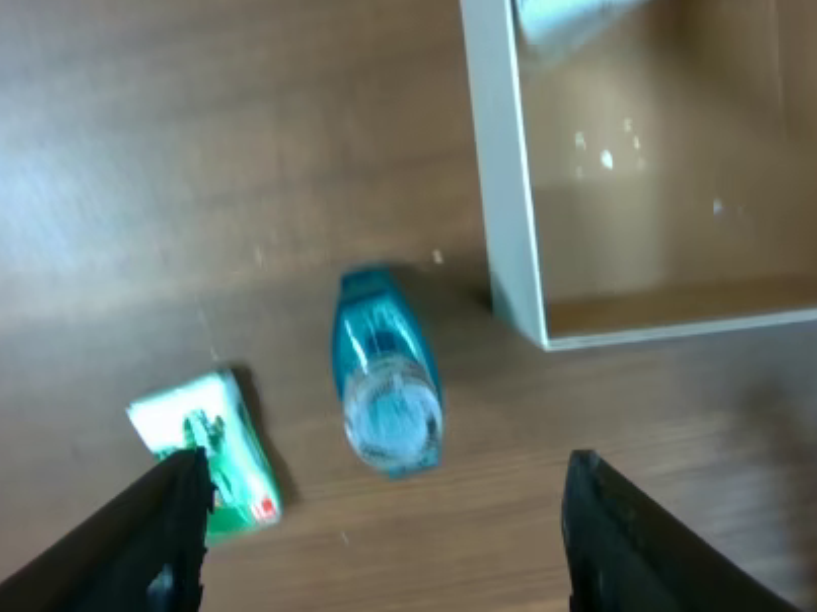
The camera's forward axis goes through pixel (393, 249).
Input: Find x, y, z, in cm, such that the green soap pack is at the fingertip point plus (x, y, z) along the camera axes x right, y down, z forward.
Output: (-10.6, 5.7, 25.9)
